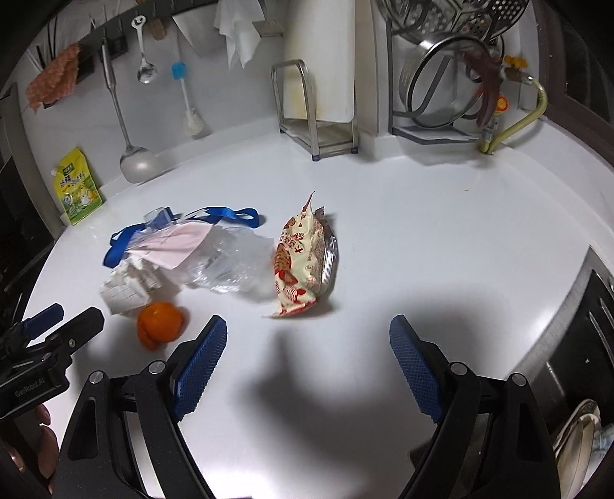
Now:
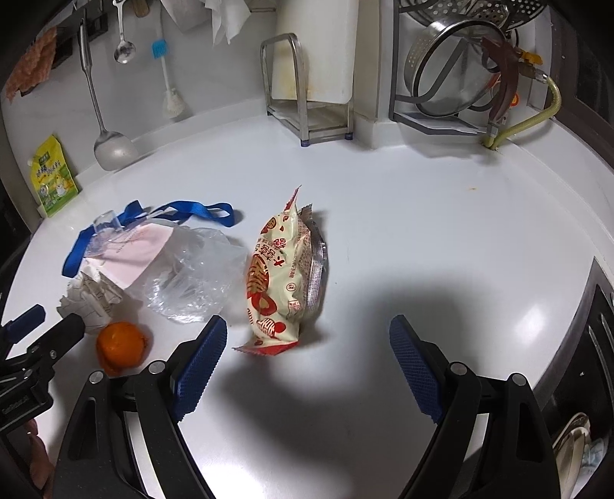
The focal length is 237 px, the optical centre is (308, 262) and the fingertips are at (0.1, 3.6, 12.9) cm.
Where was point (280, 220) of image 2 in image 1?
[299, 219]
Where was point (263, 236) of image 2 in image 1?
[286, 230]
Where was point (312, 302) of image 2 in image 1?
[326, 281]
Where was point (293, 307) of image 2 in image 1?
[310, 282]
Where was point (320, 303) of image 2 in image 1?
[332, 283]
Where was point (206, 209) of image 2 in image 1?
[234, 213]
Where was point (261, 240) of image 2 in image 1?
[284, 233]
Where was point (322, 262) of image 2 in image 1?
[333, 251]
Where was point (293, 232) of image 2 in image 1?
[309, 227]
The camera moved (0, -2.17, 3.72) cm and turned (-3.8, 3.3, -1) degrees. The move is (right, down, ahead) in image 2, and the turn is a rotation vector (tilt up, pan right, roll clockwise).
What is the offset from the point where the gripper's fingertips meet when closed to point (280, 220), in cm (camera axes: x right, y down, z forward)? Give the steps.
Same point in image 1: (299, 219)
Lens distortion: small
Corrected for the turn = (299, 219) rotated by (3.8, -3.3, 1) degrees = (286, 202)
Parallax in y = 202 - 220 = -18 px
Pixels from centre = 202 - 262 = -60 px
Depth = (focal length × move down - pixels from centre × move ahead) / parallax = (237 × (-2.17) - (-60) × 3.72) / (-18) = (-514.29 - (-223.2)) / (-18) = -291.09 / (-18) = 16.2 cm
Right of the camera = (x - centre x) × depth / focal length = (280 - 308) × 16.2 / 237 = -1.9 cm
Down from the camera = (y - centre y) × depth / focal length = (220 - 262) × 16.2 / 237 = -2.9 cm
From the fingertips = (right, down, depth) - fingertips = (-1.9, -2.9, 16.2) - (0.1, 3.6, 12.9) = (-2.0, -6.5, 3.3) cm
Between the fingers? no
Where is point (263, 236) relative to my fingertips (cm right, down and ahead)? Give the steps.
Same point in image 1: (286, 230)
Lens distortion: small
Corrected for the turn = (286, 230) rotated by (3.8, -3.3, 1) degrees = (273, 213)
Parallax in y = 213 - 236 = -23 px
Pixels from centre = 213 - 262 = -49 px
Depth = (focal length × move down - pixels from centre × move ahead) / parallax = (237 × (-2.17) - (-49) × 3.72) / (-23) = (-514.29 - (-182.28)) / (-23) = -332.01 / (-23) = 14.4 cm
Right of the camera = (x - centre x) × depth / focal length = (263 - 308) × 14.4 / 237 = -2.7 cm
Down from the camera = (y - centre y) × depth / focal length = (236 - 262) × 14.4 / 237 = -1.6 cm
From the fingertips = (right, down, depth) - fingertips = (-2.7, -1.6, 14.4) - (0.1, 3.6, 12.9) = (-2.8, -5.2, 1.5) cm
Between the fingers? no
